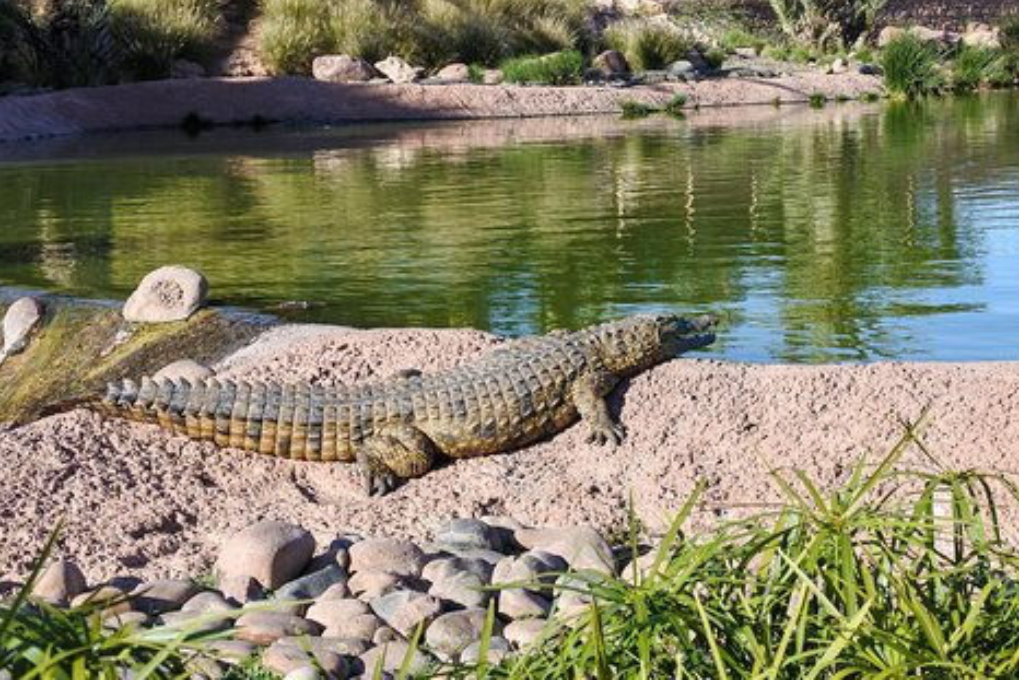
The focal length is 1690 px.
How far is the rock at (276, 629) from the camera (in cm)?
444.7
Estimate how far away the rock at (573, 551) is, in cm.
518.8
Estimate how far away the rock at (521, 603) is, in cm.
471.1
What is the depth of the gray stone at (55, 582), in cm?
489.1
